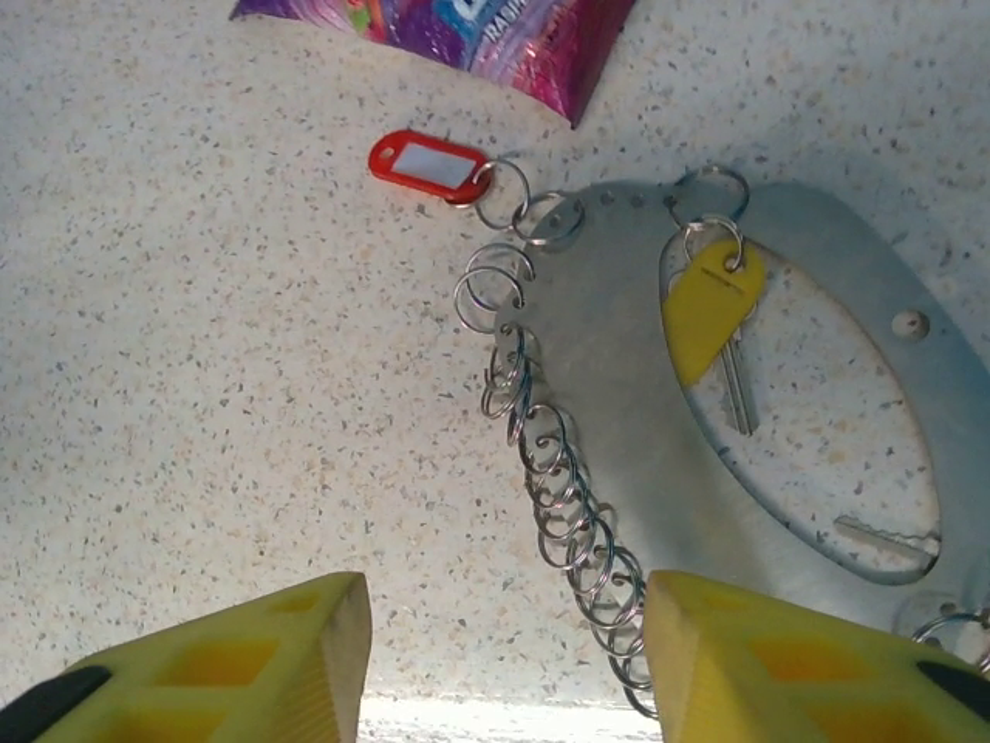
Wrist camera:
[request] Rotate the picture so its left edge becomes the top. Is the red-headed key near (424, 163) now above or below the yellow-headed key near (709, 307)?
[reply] above
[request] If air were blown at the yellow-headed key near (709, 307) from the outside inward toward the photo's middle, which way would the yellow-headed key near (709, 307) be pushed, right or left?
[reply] left
